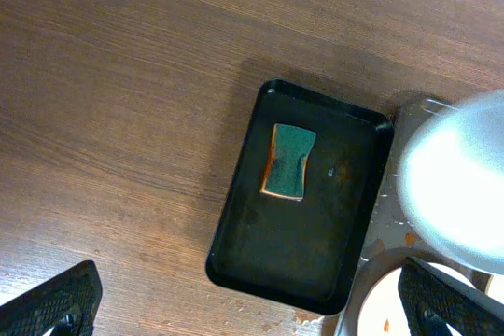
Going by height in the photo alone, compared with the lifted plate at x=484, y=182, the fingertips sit lower.
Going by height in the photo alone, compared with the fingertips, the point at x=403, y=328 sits lower.
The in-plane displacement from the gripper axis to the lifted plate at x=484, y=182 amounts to 227 millimetres right and 69 millimetres down.
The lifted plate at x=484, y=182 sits 302 millimetres from the gripper's fingertips.
